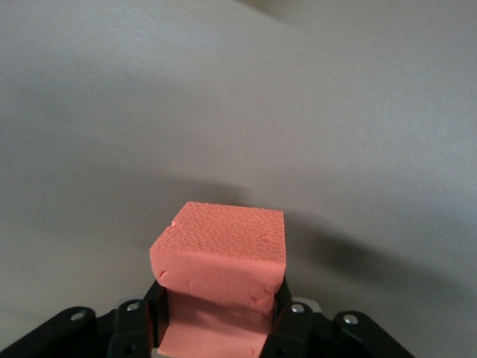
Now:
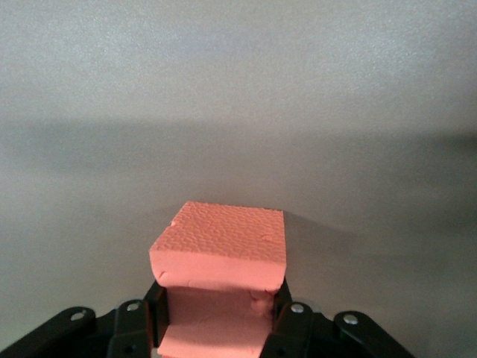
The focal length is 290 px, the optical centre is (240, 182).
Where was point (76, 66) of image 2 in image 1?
hidden
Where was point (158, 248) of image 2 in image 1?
moved
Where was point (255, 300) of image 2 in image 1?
moved
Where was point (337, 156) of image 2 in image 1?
hidden
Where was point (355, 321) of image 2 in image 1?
on the gripper
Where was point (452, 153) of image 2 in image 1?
out of view
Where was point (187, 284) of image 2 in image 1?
moved
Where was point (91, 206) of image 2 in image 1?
hidden
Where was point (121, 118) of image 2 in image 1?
hidden
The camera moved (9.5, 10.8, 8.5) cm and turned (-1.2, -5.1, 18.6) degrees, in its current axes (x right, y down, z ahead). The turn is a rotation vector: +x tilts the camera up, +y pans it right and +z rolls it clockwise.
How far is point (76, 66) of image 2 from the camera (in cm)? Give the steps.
Match in image 1: hidden, so can't triangulate
Depth: about 16.0 cm
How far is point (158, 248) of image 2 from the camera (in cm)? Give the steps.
Match in image 1: it moved, so can't triangulate
Depth: about 12.9 cm
